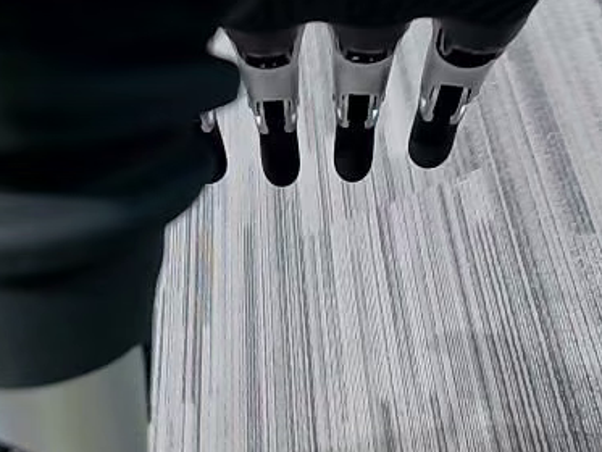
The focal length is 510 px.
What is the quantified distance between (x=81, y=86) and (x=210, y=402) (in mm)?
693

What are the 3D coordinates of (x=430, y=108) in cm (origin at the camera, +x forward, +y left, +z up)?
(15.2, -3.8, 3.4)

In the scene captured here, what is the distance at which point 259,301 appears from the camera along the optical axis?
2.378 ft

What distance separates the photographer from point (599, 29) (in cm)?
64.7

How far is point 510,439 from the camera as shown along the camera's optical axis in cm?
50.2

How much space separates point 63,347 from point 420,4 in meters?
0.071

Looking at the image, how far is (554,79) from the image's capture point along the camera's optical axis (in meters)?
0.650

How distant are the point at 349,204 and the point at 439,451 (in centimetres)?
34.3

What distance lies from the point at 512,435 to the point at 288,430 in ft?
0.849

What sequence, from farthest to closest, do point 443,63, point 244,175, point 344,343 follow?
point 244,175, point 344,343, point 443,63

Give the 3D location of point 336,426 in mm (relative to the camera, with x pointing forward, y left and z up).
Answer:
(584, -42, -237)

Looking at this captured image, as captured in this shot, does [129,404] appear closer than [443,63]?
Yes

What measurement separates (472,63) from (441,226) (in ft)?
1.731

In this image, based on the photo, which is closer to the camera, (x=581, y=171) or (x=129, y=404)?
(x=129, y=404)

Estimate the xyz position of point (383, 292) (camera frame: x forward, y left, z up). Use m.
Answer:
(0.635, -0.104, -0.085)

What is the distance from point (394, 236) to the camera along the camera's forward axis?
66.3cm

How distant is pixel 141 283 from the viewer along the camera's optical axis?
0.209ft

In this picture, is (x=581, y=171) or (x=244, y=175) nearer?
(x=581, y=171)

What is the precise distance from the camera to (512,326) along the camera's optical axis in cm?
54.8

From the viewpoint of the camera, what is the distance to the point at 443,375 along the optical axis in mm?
557

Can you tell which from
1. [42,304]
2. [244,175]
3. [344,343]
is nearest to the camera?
[42,304]

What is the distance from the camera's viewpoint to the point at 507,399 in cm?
51.9

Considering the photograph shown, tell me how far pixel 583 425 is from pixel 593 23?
1.611 ft
